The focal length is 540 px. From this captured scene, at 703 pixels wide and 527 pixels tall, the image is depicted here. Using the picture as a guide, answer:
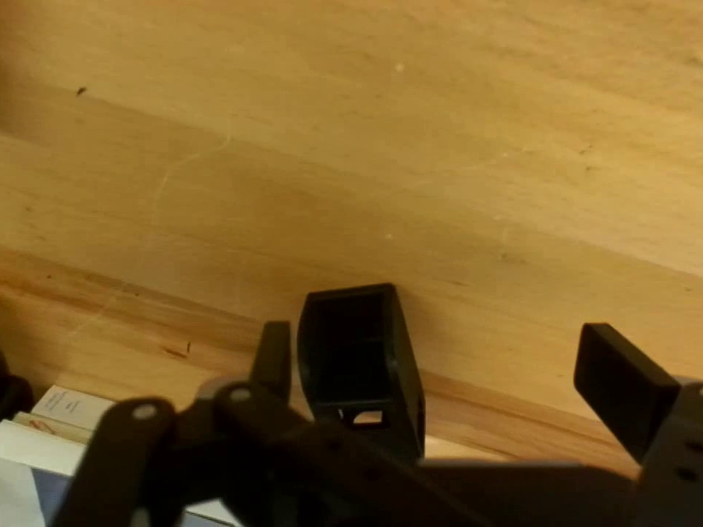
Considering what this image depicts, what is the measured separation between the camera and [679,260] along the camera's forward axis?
0.748ft

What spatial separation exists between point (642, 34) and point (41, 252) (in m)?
0.285

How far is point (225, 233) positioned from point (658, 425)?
0.189 m

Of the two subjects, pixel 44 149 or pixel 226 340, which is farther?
pixel 226 340

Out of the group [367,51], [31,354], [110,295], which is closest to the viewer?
[367,51]

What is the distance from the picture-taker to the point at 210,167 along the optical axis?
0.234 metres

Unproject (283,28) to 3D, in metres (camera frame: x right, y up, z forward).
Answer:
(-0.025, 0.086, 0.196)

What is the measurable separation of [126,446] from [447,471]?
0.057 metres

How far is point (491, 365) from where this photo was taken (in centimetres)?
27.7

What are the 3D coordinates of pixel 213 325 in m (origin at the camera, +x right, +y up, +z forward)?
(-0.075, -0.034, 0.289)

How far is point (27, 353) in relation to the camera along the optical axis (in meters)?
0.325

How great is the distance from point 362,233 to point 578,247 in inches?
3.64

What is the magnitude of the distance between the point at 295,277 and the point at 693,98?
0.575 feet

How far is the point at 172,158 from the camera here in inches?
9.21

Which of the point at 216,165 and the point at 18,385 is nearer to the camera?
the point at 216,165

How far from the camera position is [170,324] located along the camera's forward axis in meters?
0.293

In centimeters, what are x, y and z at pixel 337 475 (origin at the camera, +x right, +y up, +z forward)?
(-0.2, -3.3, 8.4)

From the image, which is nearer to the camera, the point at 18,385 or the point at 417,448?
the point at 417,448

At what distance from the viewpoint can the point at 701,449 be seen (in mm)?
93

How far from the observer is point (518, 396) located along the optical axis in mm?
286

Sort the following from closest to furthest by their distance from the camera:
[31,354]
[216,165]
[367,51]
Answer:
1. [367,51]
2. [216,165]
3. [31,354]

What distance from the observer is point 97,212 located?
0.257 metres

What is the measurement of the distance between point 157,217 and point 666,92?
21.5 cm
